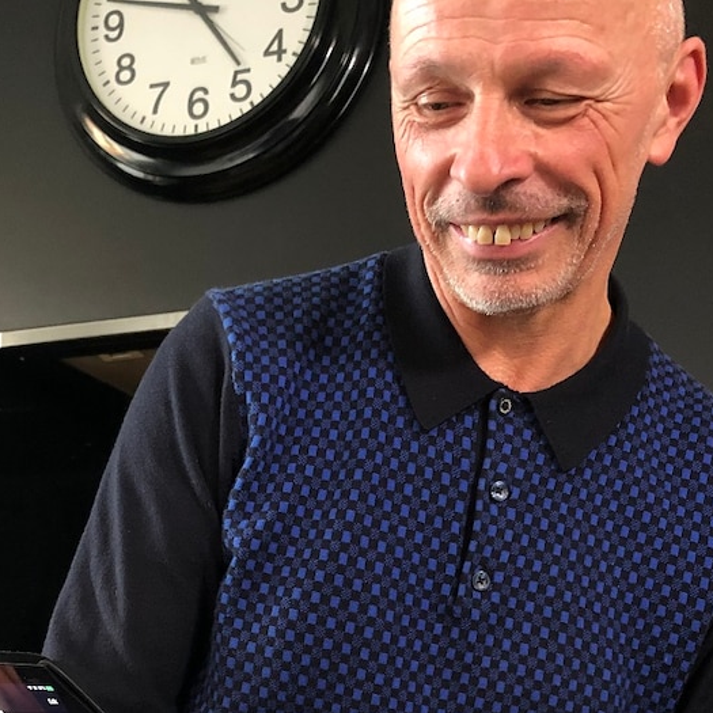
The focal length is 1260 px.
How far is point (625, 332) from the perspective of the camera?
3.24 ft

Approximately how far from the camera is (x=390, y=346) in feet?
3.05

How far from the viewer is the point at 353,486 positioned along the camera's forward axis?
0.87 metres

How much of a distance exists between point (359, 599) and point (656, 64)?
42cm

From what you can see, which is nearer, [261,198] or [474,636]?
[474,636]

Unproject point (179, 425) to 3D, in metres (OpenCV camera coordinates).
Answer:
(-0.12, 0.05, 0.87)

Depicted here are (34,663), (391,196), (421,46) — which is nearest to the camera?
(34,663)

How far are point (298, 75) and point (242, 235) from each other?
228mm

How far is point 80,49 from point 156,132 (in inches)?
7.7

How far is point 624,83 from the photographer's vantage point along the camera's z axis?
860 millimetres

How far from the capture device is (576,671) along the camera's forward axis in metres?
0.86

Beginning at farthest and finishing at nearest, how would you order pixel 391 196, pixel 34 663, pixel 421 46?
1. pixel 391 196
2. pixel 421 46
3. pixel 34 663

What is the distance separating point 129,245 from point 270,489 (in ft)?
3.40

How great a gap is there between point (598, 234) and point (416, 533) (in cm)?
24

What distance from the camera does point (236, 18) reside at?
5.85 feet

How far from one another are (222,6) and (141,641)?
1189mm

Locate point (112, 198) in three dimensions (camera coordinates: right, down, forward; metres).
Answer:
(-0.36, -0.23, 1.85)

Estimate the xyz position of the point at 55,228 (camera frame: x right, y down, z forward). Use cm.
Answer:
(-45, -19, 188)

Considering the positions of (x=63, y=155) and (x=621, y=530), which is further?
(x=63, y=155)

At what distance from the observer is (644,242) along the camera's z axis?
1.54 m

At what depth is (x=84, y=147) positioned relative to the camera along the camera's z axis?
187 centimetres

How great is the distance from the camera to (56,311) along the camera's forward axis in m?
1.87

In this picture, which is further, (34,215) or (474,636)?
(34,215)
